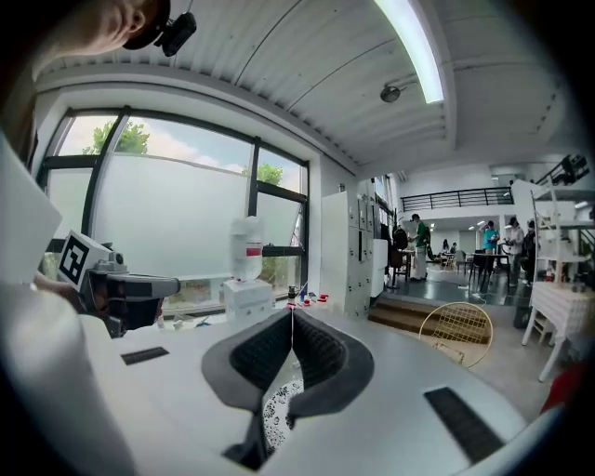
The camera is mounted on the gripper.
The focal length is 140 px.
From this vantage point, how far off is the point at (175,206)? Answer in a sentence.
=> Its depth is about 3.6 feet.
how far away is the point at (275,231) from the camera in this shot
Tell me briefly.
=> 6.1 feet.
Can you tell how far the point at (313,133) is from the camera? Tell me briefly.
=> Maybe 5.7 feet.
